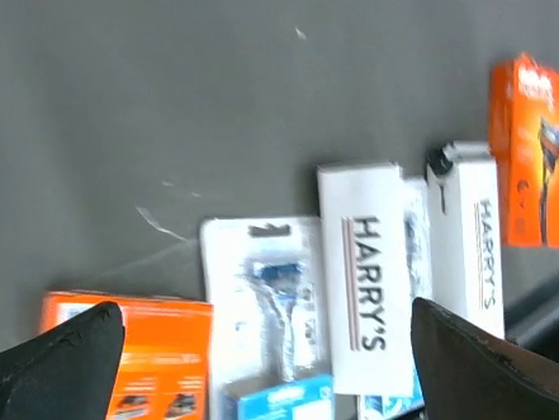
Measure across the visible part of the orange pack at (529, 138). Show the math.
Physical size ≈ 18.5 cm
Edges: (527, 246), (531, 58)
Size in pixels = √((531 - 527)² + (246 - 58)²) = 188 px
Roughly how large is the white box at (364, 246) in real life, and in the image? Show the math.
Physical size ≈ 16.4 cm
Edges: (361, 166), (371, 394)
Size in pixels = √((371 - 361)² + (394 - 166)²) = 228 px
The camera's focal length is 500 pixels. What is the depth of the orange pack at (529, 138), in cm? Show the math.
Distance from the camera = focal length · physical size / size in pixels = 500 · 18.5 / 188 = 49.2 cm
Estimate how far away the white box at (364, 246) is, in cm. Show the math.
Distance from the camera = focal length · physical size / size in pixels = 500 · 16.4 / 228 = 36.0 cm
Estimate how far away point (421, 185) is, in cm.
43.7
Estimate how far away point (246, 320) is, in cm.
35.0
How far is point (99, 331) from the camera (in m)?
0.13
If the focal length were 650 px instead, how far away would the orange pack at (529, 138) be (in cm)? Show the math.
Distance from the camera = focal length · physical size / size in pixels = 650 · 18.5 / 188 = 64.0 cm
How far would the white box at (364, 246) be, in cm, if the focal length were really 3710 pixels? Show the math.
Distance from the camera = focal length · physical size / size in pixels = 3710 · 16.4 / 228 = 266.9 cm
